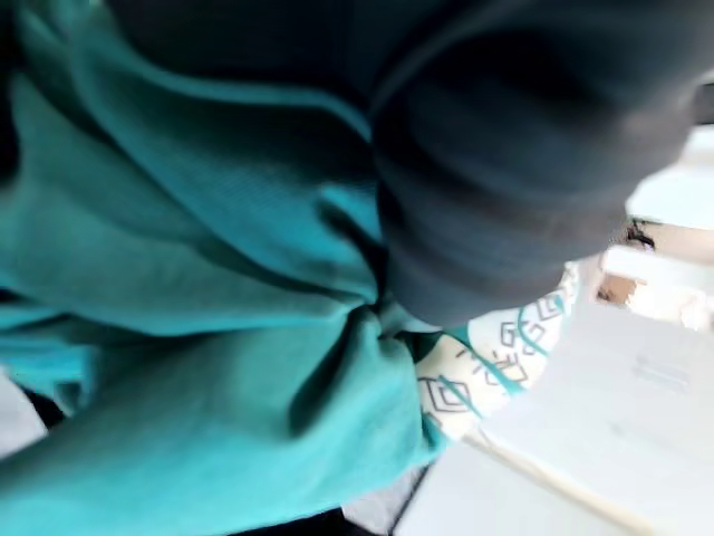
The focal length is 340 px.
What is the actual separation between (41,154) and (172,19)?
0.145 ft

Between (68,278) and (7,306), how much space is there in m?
0.033

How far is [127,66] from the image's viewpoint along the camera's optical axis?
7.6 centimetres

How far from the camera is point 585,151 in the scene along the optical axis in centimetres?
7.0

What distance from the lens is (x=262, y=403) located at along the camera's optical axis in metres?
0.093

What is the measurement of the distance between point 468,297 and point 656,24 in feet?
0.216

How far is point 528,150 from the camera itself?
71mm

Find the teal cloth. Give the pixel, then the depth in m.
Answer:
[223,369], 0.089 m

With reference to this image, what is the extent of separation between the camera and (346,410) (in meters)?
0.101

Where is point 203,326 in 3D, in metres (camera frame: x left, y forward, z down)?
(0.043, 0.088, 0.013)

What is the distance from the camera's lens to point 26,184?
80 mm

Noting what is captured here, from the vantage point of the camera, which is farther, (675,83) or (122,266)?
(122,266)

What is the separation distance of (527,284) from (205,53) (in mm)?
101

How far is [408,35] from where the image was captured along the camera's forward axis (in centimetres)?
6.6

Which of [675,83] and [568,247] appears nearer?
[675,83]

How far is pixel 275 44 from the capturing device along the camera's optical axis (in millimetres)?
76

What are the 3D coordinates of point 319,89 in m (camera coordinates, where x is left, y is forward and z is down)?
(0.011, 0.081, -0.045)
